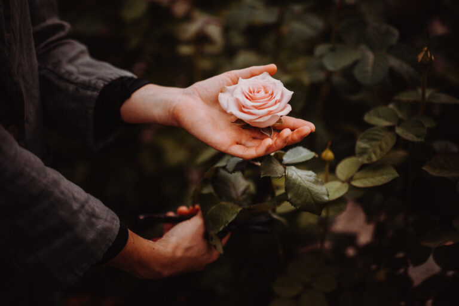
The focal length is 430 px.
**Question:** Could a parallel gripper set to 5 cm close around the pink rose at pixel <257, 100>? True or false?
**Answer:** false

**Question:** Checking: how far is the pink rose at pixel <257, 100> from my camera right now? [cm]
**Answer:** 46.0 cm

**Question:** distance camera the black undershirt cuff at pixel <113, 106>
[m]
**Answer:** 0.590 m

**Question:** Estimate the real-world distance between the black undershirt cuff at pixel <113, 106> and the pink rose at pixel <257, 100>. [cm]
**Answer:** 23.0 cm

